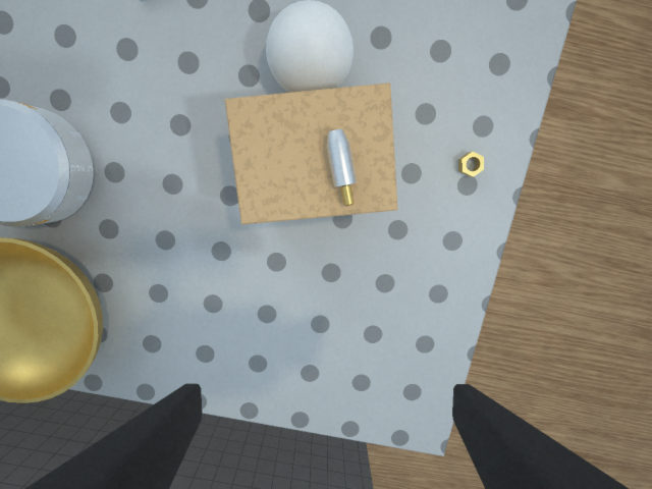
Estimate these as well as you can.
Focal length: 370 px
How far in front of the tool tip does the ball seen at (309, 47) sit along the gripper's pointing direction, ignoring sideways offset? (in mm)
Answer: roughly 111 millimeters
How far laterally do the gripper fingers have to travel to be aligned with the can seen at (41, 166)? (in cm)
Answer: left by 19.1 centimeters
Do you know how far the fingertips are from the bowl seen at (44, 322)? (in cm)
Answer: roughly 28.7 centimeters
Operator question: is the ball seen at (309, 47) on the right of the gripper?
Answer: no
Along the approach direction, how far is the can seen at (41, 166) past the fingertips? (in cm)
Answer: roughly 13.3 centimeters
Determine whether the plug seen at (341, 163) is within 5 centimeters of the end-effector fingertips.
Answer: no
